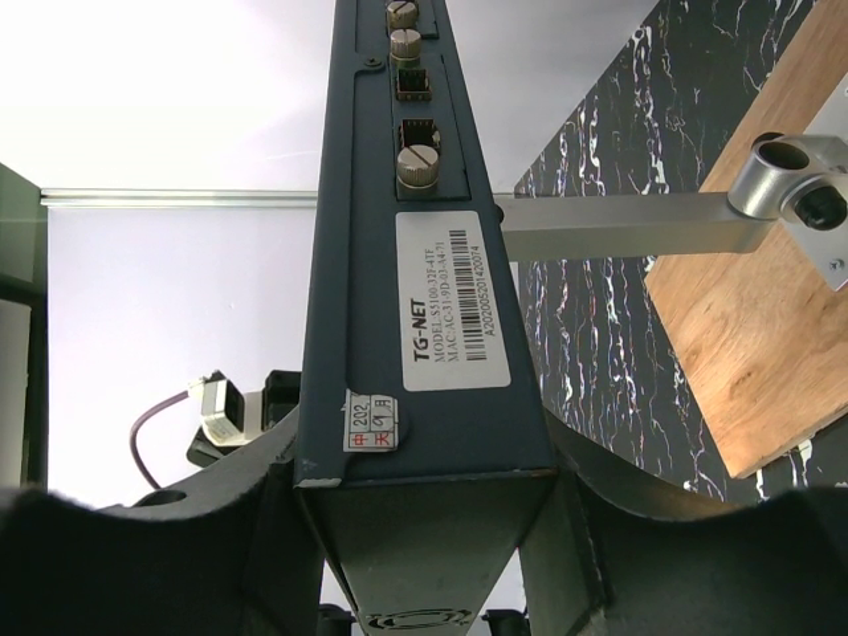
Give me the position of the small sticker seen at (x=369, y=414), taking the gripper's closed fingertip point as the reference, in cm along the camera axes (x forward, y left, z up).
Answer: [-6.0, 0.9, 0.4]
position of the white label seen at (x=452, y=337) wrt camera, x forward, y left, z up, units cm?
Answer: [10.1, -0.4, -0.3]
